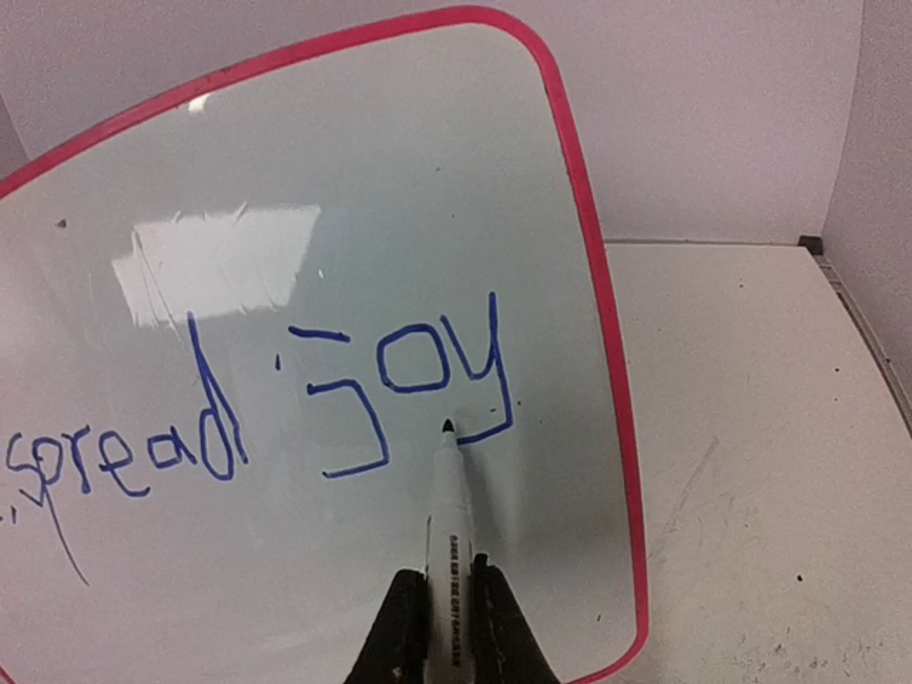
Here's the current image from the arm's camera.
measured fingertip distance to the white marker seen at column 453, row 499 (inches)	0.9
